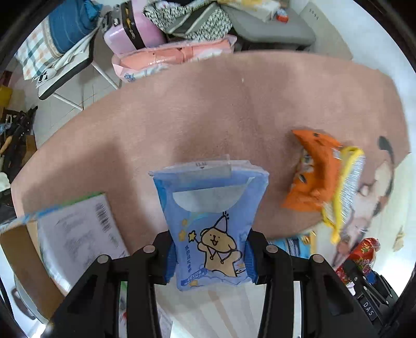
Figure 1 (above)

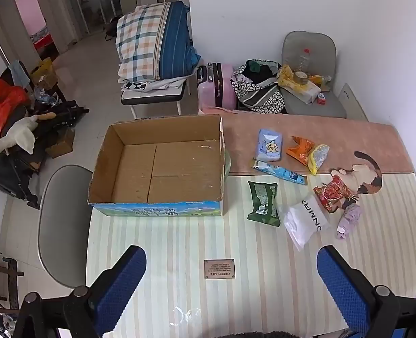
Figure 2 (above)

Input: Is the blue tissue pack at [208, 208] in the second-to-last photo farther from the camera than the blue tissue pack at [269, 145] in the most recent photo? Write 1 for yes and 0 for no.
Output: 0
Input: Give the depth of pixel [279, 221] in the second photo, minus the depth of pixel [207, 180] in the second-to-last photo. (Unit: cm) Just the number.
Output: 41.1
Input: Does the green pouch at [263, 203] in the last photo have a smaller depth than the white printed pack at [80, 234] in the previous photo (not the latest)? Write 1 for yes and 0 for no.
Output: 0
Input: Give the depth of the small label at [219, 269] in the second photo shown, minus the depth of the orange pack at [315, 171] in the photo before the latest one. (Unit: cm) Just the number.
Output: 33.2
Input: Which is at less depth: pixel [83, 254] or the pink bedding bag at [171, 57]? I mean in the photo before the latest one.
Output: pixel [83, 254]
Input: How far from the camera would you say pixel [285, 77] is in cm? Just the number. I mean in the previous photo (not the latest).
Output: 16.0
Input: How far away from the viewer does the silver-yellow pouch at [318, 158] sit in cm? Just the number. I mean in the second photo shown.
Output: 57.2
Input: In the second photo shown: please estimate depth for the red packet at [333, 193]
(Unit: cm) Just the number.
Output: 51.9
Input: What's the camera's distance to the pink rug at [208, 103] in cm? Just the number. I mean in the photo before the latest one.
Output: 16.3
